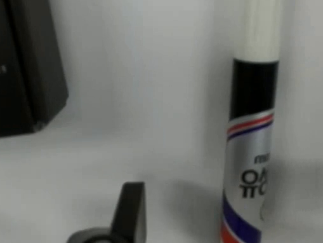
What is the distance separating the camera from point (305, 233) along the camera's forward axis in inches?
7.18

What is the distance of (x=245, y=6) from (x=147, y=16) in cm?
3.3

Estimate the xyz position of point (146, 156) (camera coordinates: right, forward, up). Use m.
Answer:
(-0.006, 0.173, -0.013)

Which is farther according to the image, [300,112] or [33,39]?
[300,112]

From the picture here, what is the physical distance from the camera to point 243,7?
0.484 ft

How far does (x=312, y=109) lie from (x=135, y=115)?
0.064 m

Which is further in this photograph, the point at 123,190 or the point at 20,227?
the point at 20,227

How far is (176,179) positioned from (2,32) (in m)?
0.082

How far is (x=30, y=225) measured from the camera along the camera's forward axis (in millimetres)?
183

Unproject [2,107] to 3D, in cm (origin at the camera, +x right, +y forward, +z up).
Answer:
(-4.4, 13.4, 0.4)

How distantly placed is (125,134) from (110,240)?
5.9 cm

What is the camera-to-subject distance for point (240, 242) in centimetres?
16.6

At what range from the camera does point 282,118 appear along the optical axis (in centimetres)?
16.7

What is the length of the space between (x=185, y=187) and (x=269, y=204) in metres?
0.034

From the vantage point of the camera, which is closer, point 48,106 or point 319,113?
point 48,106

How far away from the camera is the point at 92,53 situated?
0.531ft

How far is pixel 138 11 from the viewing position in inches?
6.18

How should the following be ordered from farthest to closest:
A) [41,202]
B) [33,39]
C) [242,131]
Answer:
1. [41,202]
2. [242,131]
3. [33,39]

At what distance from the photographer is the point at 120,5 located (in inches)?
6.16

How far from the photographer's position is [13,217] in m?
0.182

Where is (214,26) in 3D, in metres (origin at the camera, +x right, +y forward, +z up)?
(0.018, 0.158, 0.032)

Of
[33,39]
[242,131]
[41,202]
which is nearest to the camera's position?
[33,39]

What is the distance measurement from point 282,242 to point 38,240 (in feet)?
0.320
